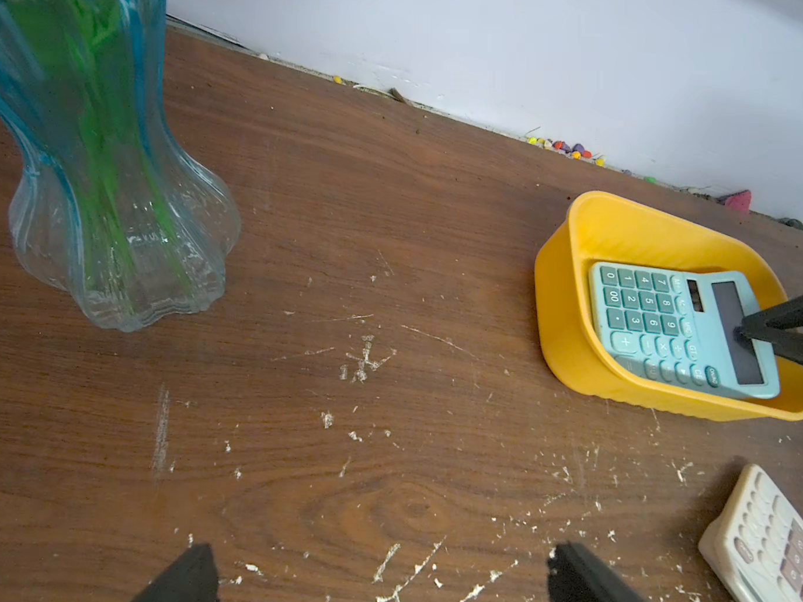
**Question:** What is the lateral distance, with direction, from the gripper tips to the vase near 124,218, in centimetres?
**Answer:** Left 12.3 centimetres

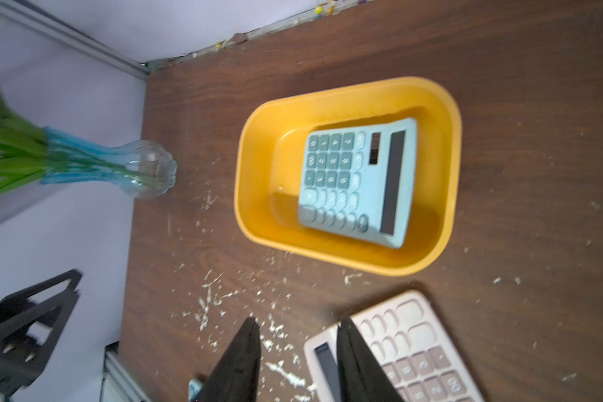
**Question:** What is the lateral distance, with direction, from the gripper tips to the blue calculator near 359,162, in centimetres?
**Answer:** Right 7.0 centimetres

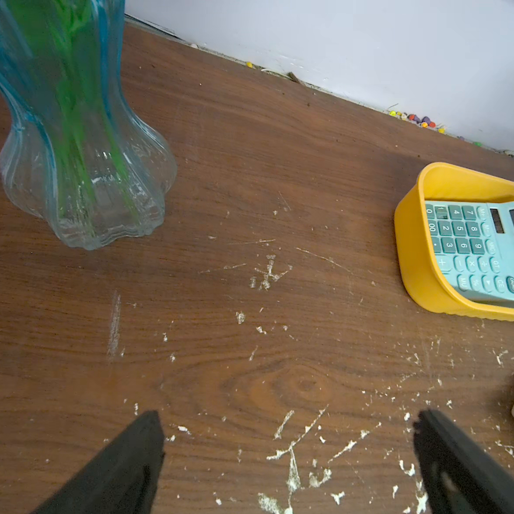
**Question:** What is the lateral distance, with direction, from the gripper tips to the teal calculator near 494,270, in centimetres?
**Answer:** Right 23.6 centimetres

